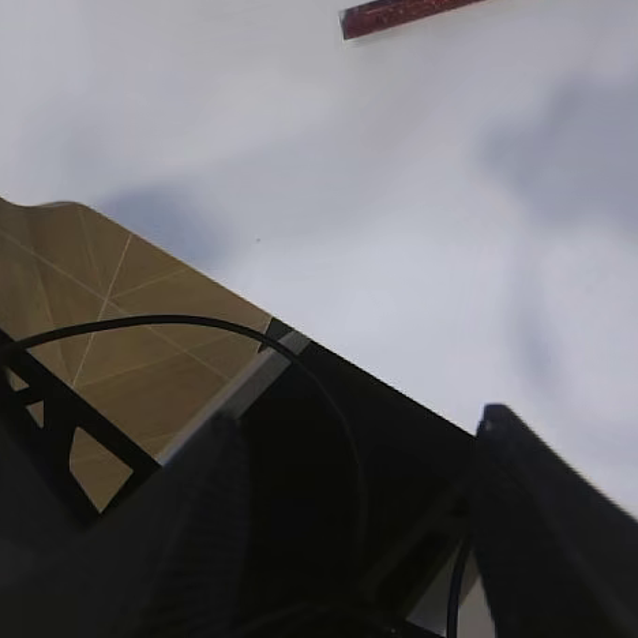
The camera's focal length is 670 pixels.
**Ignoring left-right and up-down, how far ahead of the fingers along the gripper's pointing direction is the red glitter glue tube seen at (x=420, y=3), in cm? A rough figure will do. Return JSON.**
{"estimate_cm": 25}

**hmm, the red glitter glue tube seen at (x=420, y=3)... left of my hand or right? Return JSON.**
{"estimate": "right"}

